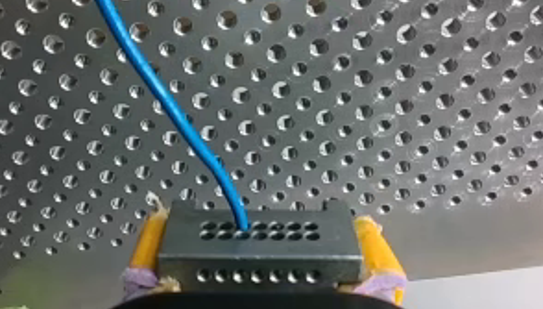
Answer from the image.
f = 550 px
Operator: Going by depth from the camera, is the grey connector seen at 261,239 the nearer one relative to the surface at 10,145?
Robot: Yes.
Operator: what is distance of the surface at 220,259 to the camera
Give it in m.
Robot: About 0.104 m from the camera.
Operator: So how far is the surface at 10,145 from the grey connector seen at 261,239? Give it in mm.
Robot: Somewhere around 221 mm.
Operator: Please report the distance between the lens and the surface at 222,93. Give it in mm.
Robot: 272 mm, roughly.
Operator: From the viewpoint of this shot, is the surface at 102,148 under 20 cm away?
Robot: No.
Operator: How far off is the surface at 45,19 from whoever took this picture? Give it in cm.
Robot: Around 24.4 cm.
